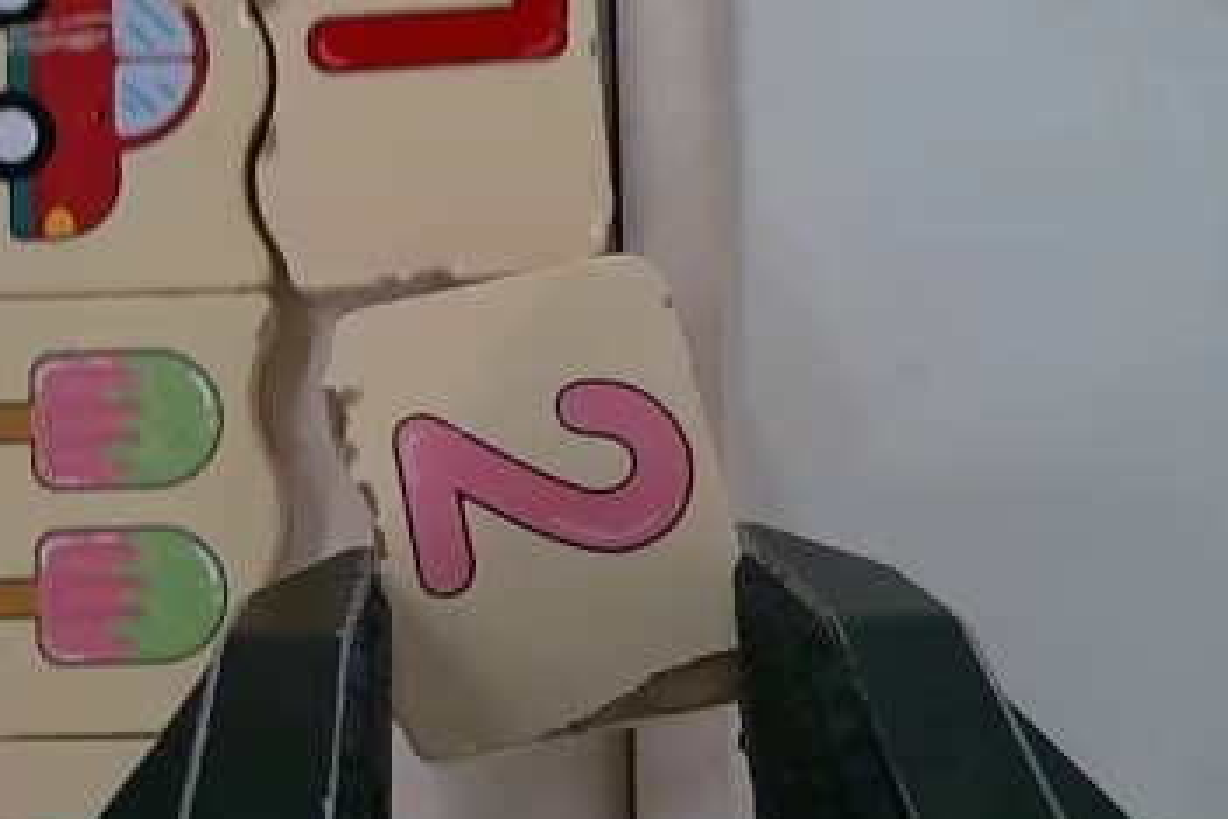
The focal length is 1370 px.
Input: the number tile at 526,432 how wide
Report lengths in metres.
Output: ~0.025 m
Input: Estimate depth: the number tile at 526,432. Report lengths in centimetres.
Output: ~9.9 cm
